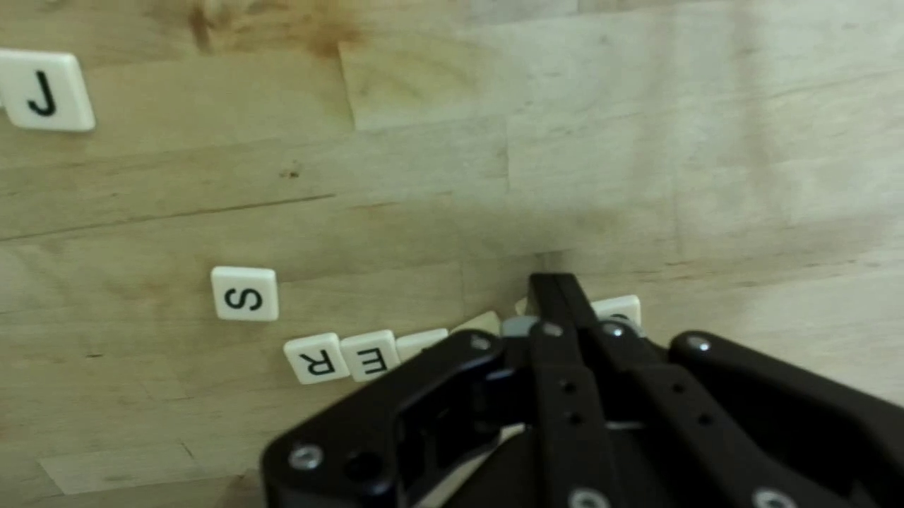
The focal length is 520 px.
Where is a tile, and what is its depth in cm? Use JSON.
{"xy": [246, 298], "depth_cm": 16.5}
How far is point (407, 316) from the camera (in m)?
0.178
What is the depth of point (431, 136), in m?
0.144
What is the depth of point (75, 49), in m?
0.127
